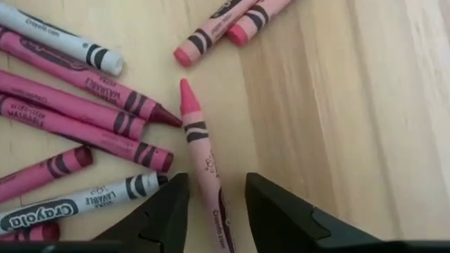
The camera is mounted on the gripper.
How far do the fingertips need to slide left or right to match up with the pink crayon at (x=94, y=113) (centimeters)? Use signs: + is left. +4.7
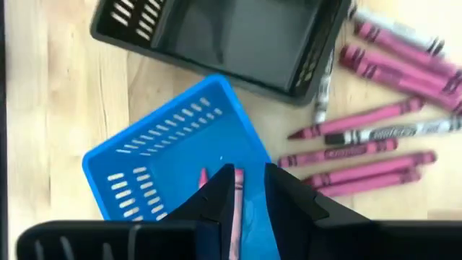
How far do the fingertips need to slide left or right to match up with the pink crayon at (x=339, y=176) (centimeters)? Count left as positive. -6.6
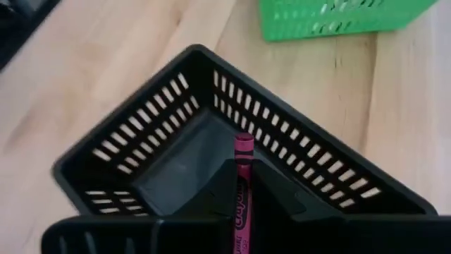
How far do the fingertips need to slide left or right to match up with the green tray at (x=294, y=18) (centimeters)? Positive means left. -4.8
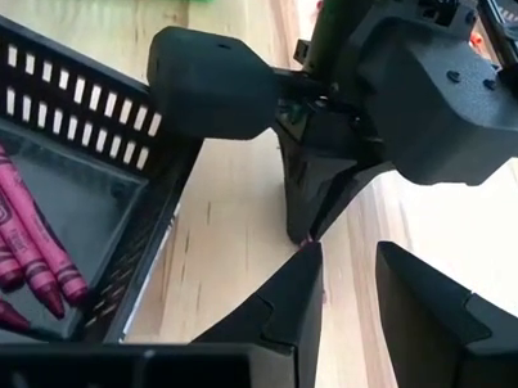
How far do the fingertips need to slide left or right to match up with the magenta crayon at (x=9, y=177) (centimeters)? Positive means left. +14.6
